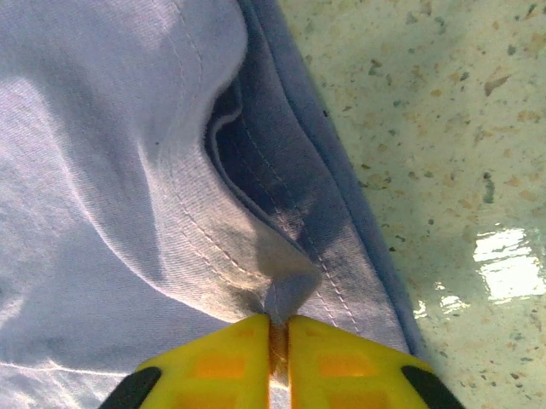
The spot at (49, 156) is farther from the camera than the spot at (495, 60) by 4.6 cm.
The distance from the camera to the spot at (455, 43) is 7.4 cm.
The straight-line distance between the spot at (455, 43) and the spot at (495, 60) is 0.9 cm.
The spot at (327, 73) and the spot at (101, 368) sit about 15.5 cm from each other.
